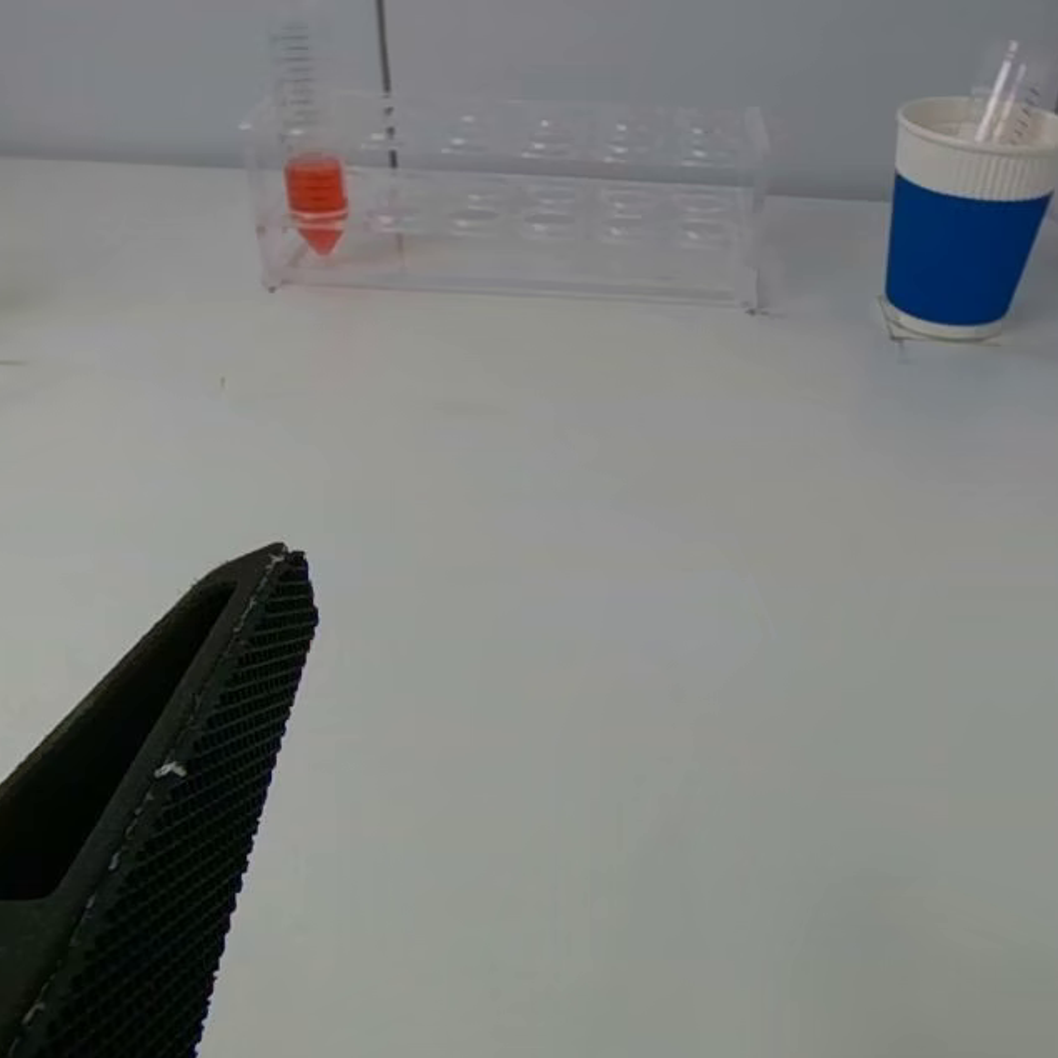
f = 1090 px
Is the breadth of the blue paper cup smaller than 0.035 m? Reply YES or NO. NO
